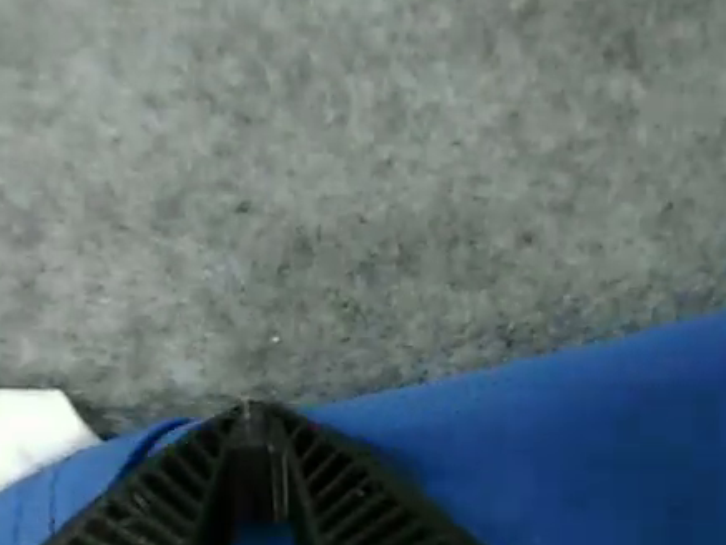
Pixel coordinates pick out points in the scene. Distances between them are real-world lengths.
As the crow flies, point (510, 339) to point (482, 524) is 3.0 cm.
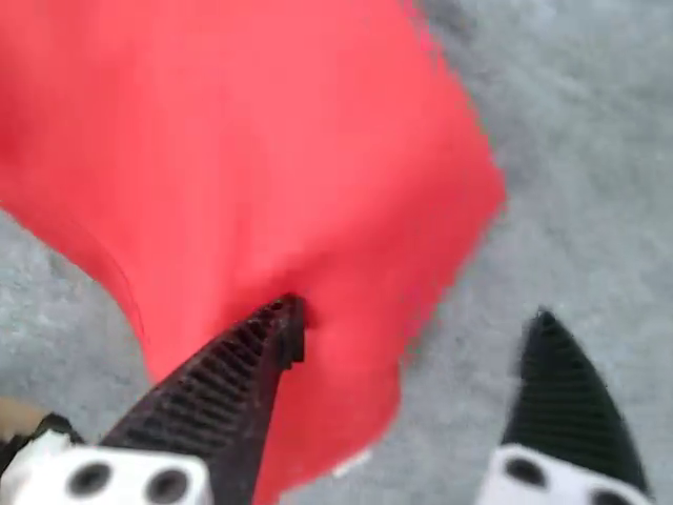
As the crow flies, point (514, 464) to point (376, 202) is 9.3 cm.
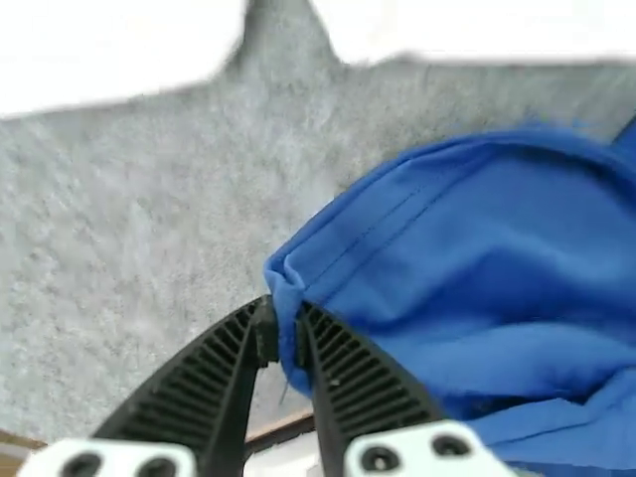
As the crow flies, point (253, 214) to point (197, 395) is 9.4 cm.
